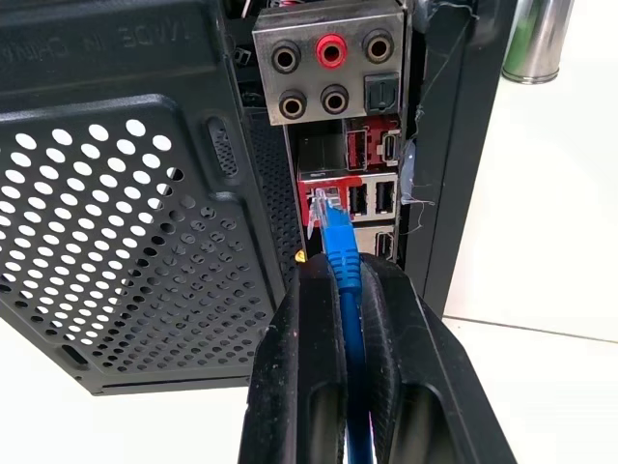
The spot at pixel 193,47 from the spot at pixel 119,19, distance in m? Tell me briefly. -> It's about 0.017 meters.
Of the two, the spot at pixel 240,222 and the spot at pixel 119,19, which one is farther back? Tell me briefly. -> The spot at pixel 240,222 is further.
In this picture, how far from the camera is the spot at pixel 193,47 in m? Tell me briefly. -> Looks like 0.090 meters.
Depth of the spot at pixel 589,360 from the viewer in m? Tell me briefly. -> I'd estimate 0.193 meters.
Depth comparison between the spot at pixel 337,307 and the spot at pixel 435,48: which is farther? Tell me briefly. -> Farther: the spot at pixel 435,48
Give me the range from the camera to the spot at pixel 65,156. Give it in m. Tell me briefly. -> It's about 0.107 meters away.
